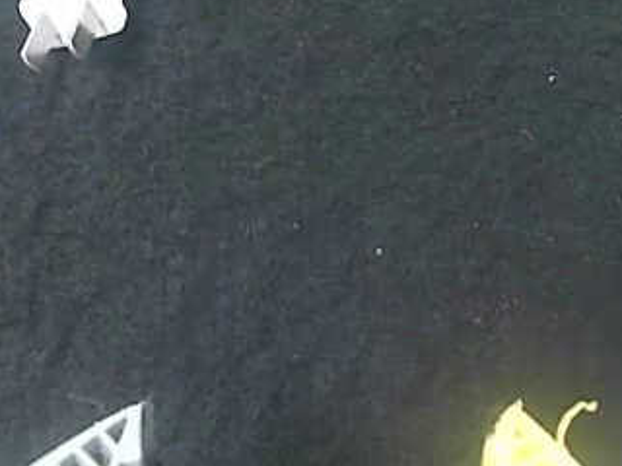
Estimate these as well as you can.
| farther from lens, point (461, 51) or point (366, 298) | Point (461, 51). |
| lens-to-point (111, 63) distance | 22 centimeters. |
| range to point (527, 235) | 21 centimeters. |
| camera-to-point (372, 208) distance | 21 centimeters. |
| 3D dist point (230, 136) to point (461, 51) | 7 centimeters. |
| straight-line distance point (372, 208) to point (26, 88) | 9 centimeters. |
